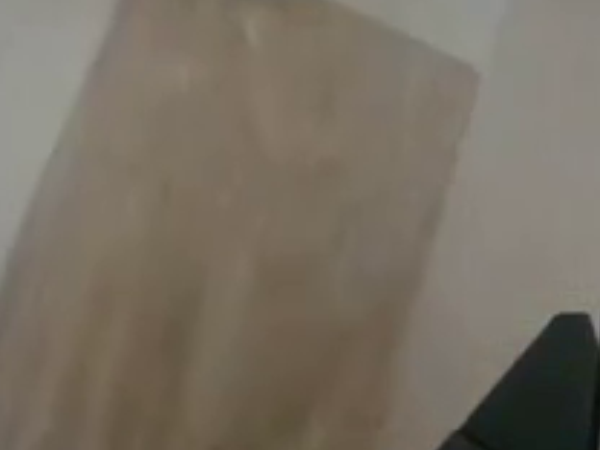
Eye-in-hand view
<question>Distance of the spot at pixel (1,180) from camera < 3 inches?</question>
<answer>No.</answer>
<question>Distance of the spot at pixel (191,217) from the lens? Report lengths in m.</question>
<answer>It's roughly 0.112 metres from the lens.</answer>
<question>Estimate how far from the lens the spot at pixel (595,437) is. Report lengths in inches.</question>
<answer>That's 2.9 inches.</answer>
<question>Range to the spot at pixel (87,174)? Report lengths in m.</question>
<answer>It's about 0.109 metres away.</answer>
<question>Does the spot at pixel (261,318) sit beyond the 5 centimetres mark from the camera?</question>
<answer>Yes.</answer>
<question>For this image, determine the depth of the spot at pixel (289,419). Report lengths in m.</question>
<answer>It's roughly 0.113 metres from the lens.</answer>
